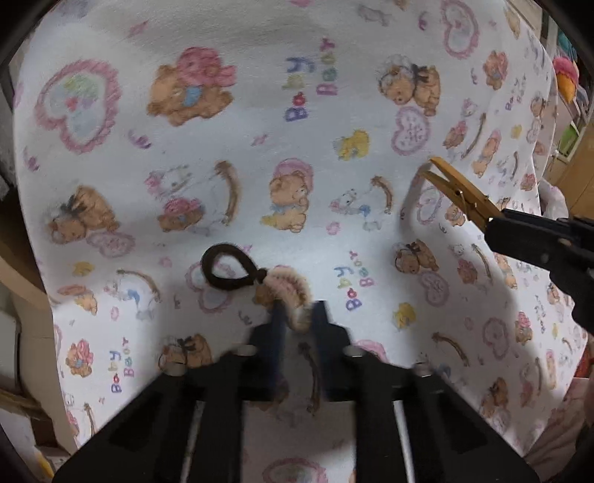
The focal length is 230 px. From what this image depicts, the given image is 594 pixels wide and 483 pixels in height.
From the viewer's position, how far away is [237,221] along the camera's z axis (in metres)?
0.119

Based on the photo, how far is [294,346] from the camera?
0.118 metres

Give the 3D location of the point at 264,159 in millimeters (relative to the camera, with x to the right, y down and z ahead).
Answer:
(-14, -40, 97)

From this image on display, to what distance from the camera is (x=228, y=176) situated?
0.095 metres

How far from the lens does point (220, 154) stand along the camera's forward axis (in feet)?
0.280

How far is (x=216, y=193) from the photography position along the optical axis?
99 mm

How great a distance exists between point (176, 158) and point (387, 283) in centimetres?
13.7

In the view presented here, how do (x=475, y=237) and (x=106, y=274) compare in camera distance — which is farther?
(x=475, y=237)

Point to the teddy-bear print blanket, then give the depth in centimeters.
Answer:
(260,122), 8.2 centimeters

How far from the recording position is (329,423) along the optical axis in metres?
0.094

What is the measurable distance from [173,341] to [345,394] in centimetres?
10.4

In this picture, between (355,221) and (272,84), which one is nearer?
(272,84)

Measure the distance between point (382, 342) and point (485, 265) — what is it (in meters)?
0.123

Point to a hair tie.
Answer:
[286, 293]

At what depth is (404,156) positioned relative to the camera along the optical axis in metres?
0.114

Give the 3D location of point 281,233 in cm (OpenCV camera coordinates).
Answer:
(-0.9, -0.8, 13.7)

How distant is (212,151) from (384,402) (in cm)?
10.8

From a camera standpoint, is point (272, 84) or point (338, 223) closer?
point (272, 84)

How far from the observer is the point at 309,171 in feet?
0.362
